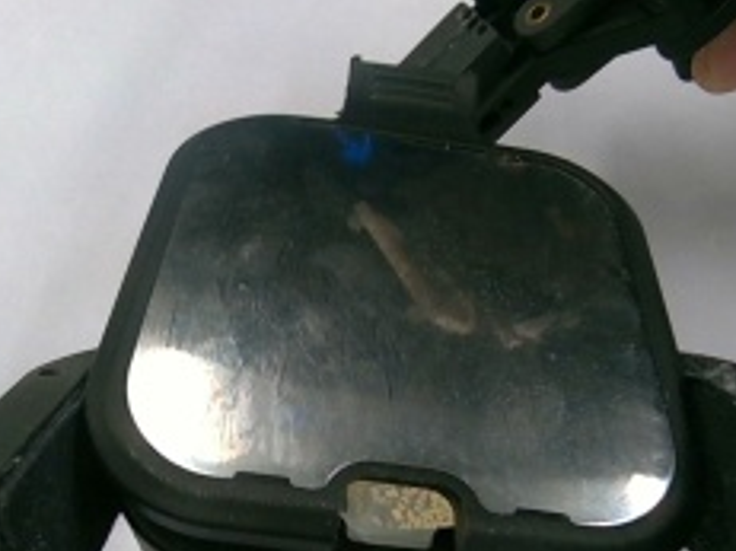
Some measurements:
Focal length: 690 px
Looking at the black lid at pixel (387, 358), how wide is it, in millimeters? ~69 millimeters
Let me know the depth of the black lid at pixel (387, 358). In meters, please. ~0.083 meters
